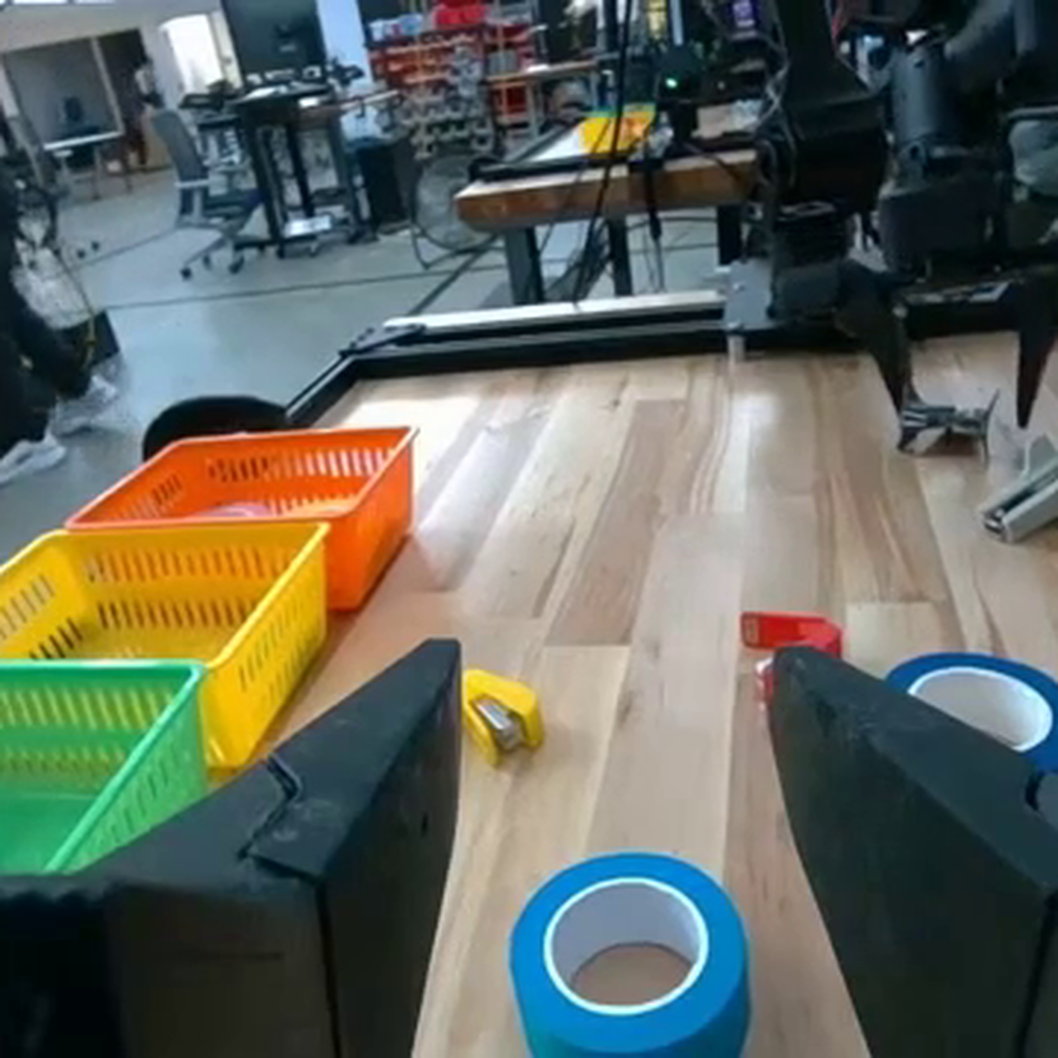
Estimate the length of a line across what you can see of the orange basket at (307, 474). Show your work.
True size ≈ 16.7 cm
Opposite edges: (72, 520), (409, 520)
Size in the image = 409 - 72 = 337 px
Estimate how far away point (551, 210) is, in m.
1.73
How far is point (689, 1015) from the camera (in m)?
0.23
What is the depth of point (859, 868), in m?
0.08
